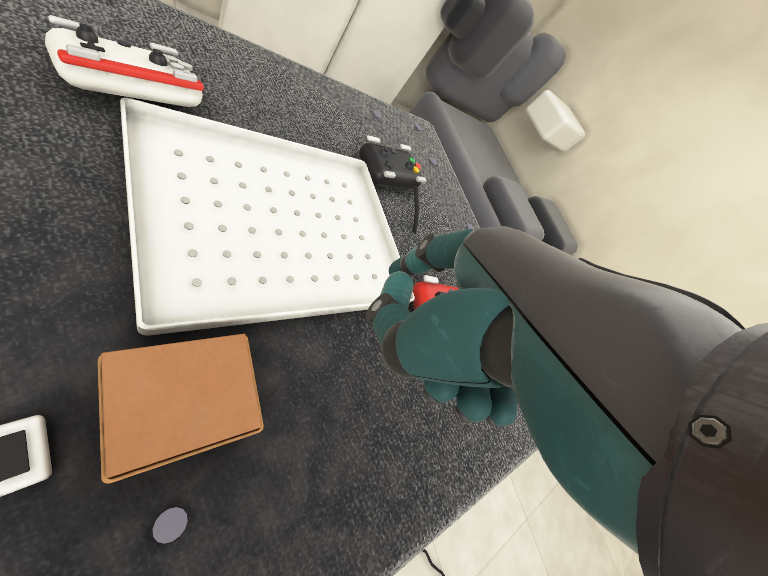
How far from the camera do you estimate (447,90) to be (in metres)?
2.254

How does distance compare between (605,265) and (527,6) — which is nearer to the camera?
(527,6)

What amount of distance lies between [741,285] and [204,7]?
3312mm

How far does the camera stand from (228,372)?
33.3 cm

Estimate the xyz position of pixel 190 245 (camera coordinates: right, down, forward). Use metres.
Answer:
(-0.267, -0.059, 0.425)

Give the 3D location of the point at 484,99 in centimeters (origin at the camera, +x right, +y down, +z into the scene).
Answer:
(79.4, -148.9, 243.4)

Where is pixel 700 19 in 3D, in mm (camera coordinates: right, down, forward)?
(1800, -1527, 1752)

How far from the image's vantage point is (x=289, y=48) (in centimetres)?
179.2

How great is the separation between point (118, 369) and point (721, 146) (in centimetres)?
270.0

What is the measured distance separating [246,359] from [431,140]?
94.5cm

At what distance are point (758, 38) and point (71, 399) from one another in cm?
295.1

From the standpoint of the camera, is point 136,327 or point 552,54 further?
point 552,54

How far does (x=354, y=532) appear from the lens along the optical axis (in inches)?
15.60

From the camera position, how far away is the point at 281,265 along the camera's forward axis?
1.622 feet

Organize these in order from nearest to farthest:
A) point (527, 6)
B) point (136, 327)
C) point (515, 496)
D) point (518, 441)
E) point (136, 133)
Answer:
point (136, 327), point (136, 133), point (518, 441), point (515, 496), point (527, 6)

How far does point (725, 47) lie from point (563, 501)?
8.738ft

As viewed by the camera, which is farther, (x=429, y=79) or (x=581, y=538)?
(x=429, y=79)

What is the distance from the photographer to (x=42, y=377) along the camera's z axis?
0.296 m

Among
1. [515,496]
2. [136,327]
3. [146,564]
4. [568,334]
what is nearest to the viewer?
[568,334]

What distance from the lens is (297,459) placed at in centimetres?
39.4

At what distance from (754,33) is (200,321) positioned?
2.836 m

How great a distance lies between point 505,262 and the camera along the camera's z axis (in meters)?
0.092

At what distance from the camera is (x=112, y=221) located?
38.6 cm
